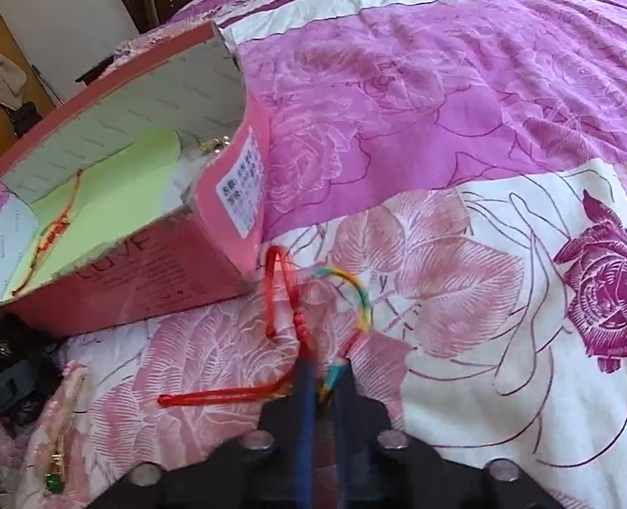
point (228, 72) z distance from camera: 8.8 inches.
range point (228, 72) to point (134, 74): 2.7 inches.
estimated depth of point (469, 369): 3.9 inches.
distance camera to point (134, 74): 8.4 inches.
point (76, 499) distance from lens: 4.1 inches.
